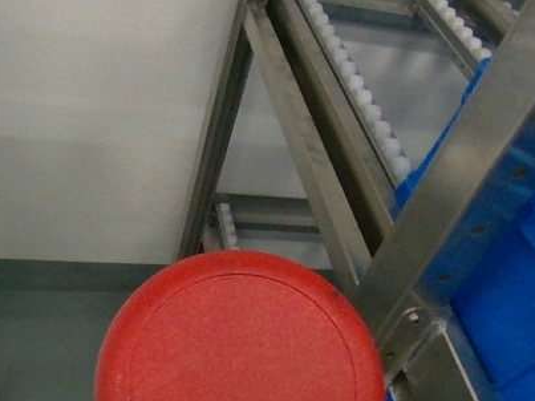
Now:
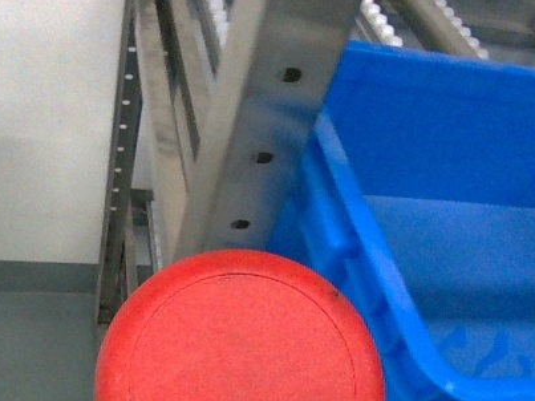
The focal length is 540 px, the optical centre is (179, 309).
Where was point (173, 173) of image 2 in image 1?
[329, 181]
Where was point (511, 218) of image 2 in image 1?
out of view
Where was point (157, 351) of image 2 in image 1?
moved
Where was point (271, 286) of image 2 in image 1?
moved
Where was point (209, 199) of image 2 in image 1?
[456, 208]
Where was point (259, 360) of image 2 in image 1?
moved
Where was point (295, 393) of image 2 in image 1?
moved
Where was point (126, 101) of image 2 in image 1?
[226, 110]
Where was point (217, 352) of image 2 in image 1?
moved
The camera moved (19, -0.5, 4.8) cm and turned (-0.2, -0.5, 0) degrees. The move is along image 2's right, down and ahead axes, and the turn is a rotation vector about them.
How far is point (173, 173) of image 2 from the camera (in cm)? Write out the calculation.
Match in image 1: (329, 181)
Lens distortion: small
Corrected for the turn = (329, 181) rotated by (0.2, 0.5, 0) degrees = (334, 179)
Parallax in x = 334 - 173 = 161 px
Pixels from centre = 334 - 179 = 155 px
Depth = (focal length * move right - pixels from centre * move ahead) / parallax = (540 * 19 - 155 * 4.8) / 161 = (10260 - 744) / 161 = 9516 / 161 = 59.1 cm
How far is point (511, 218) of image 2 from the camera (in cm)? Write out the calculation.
Match in image 1: out of view, so can't triangulate
Depth by eye: about 63.6 cm
